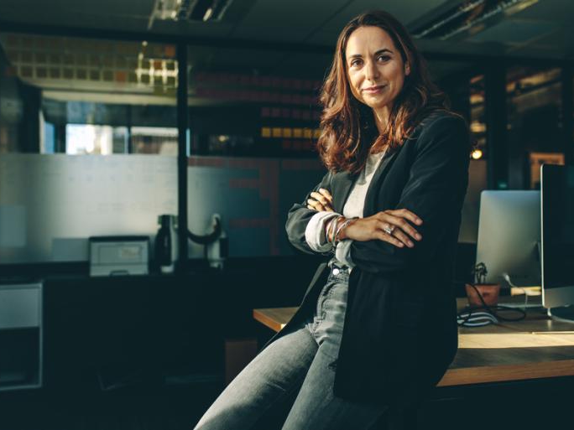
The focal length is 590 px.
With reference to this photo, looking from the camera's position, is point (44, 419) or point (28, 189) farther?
point (28, 189)

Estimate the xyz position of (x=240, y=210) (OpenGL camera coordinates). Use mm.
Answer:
(-365, 33, -4620)

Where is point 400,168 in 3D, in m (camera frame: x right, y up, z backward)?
(0.25, 0.10, -1.29)

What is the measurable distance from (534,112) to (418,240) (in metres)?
4.68

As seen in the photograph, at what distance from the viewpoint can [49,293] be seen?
4.02 m

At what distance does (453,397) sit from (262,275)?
306cm

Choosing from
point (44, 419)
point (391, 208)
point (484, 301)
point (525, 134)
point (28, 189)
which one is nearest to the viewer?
point (391, 208)

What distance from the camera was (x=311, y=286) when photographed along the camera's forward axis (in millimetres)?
1448

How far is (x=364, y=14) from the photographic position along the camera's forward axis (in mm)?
1428

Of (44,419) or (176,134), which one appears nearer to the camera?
(44,419)

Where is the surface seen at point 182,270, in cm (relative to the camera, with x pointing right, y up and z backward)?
(-78, -41, -442)

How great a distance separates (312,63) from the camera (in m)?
4.88

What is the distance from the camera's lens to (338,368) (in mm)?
1201

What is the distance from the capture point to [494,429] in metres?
1.66

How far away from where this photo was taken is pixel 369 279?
1.24 m

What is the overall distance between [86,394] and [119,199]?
1.39 metres

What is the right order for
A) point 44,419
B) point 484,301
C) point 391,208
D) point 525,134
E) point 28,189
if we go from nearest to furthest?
point 391,208
point 484,301
point 44,419
point 28,189
point 525,134

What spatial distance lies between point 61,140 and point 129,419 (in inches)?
80.6

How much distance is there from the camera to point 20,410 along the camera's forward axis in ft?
11.9

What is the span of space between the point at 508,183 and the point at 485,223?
3.16 m

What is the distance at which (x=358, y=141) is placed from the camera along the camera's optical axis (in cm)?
153

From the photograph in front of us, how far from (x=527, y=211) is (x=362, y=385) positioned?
55.9 inches

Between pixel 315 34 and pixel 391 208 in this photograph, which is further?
pixel 315 34
